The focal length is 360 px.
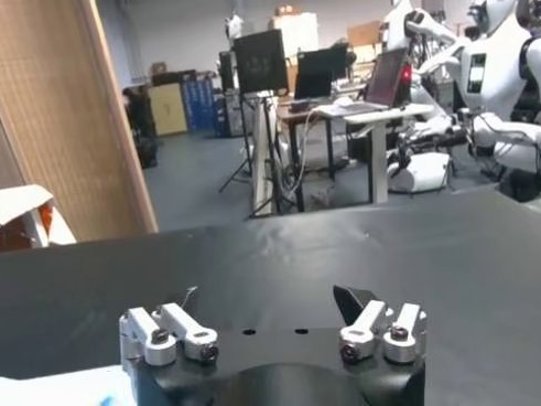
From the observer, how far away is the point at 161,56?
20.832ft

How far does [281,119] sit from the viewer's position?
7.401 feet

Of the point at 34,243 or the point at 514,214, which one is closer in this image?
the point at 514,214

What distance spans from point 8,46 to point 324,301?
6.222ft

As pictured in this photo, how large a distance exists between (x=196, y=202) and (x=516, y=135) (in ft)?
8.40

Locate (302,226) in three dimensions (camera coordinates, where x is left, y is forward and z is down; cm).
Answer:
(-5.0, 58.3, 3.8)

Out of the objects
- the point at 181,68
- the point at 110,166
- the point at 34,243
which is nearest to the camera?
the point at 34,243

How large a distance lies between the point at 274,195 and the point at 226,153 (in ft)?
9.16

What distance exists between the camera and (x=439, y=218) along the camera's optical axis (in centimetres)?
54.9

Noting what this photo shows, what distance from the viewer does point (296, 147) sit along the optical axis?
226.7 cm

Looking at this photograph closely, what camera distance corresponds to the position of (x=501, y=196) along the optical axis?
59.8 cm

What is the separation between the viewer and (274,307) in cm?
40.0

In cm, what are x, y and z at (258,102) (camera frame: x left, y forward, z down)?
(8.8, 247.6, -68.4)

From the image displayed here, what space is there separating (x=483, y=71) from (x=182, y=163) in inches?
152.10

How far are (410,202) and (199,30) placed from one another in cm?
657.3

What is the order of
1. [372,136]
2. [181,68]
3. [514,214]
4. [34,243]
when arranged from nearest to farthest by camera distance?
[514,214], [34,243], [372,136], [181,68]

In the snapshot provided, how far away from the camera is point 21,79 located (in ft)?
5.34

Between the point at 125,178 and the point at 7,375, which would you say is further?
the point at 125,178

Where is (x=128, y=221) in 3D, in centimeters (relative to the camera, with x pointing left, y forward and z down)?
(83.1, 206.5, 10.6)

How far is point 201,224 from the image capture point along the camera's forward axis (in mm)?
2859

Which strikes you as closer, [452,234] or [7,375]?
[7,375]

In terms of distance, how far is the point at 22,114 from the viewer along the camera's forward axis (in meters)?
1.66

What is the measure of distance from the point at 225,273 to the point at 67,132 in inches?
66.47
